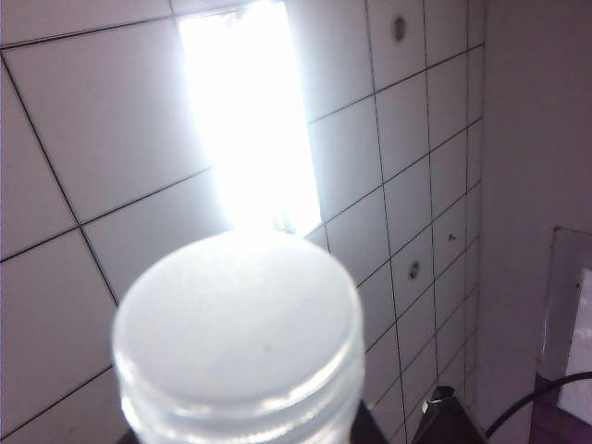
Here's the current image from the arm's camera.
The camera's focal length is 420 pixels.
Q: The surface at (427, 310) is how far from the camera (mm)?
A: The distance from the camera to the surface at (427, 310) is 3563 mm.
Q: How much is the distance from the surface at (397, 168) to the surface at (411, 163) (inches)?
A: The surface at (411, 163) lies at a distance from the surface at (397, 168) of about 6.3 in.
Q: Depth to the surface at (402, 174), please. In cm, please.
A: In camera coordinates, the surface at (402, 174) has a depth of 292.9 cm.
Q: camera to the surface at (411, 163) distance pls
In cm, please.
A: The z-distance from the camera to the surface at (411, 163) is 297.2 cm.
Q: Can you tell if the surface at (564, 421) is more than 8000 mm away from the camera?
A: nope
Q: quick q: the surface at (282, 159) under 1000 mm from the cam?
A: nope
